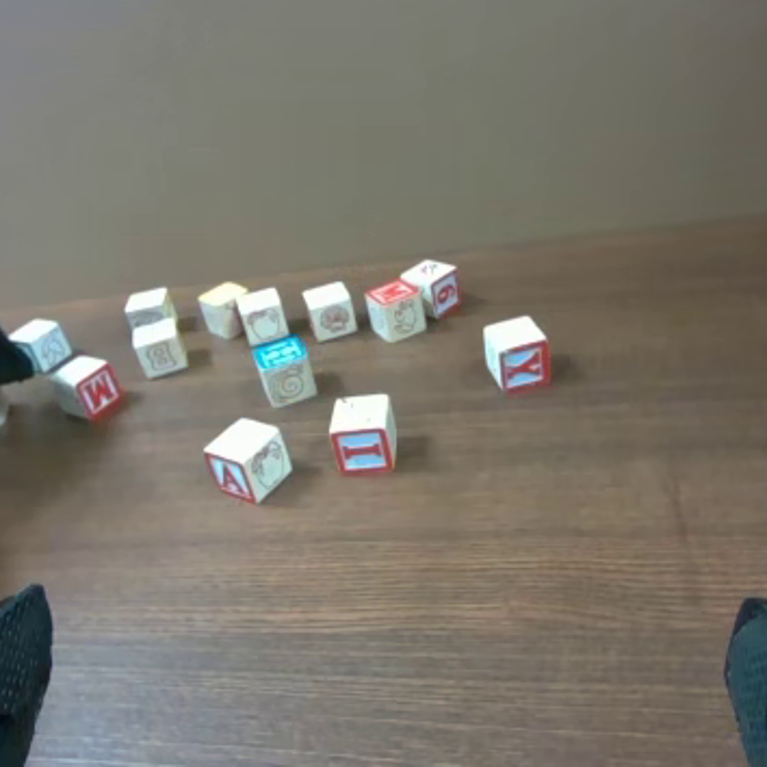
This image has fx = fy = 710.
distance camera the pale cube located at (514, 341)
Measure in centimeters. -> 40.2 centimeters
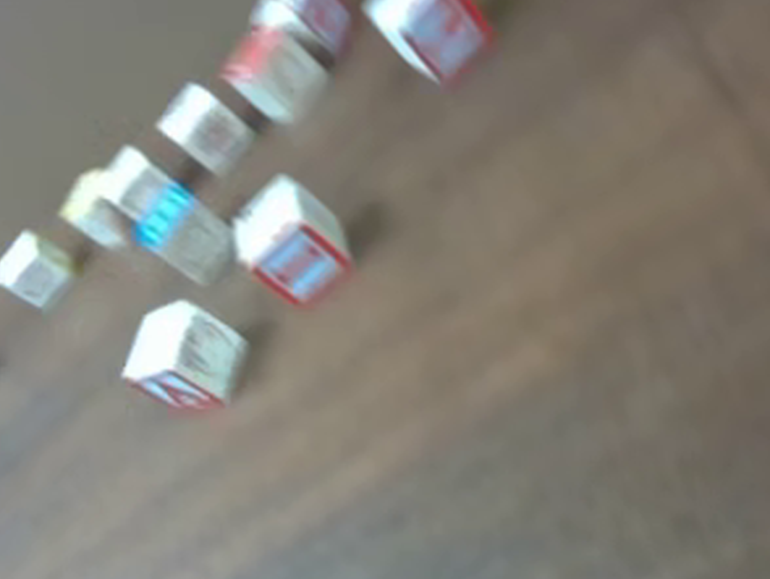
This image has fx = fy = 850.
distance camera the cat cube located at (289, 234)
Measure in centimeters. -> 30.8 centimeters
